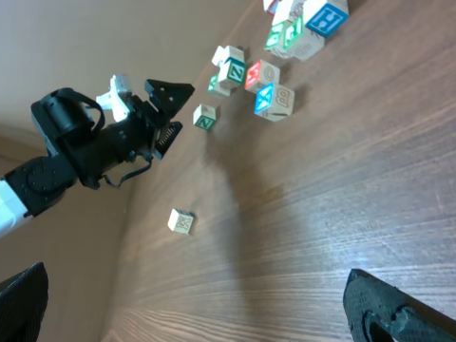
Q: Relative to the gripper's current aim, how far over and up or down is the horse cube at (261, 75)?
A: 0.077 metres to the right, 0.021 metres up
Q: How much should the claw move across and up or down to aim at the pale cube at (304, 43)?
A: 0.110 metres to the right, 0.059 metres up
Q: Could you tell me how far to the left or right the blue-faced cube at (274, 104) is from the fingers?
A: 0.081 metres to the right
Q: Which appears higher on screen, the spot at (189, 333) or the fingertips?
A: the fingertips
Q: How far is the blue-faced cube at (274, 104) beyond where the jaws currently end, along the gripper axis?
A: 0.257 metres
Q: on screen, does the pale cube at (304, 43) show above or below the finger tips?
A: above
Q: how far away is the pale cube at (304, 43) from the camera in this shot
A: 0.317 metres
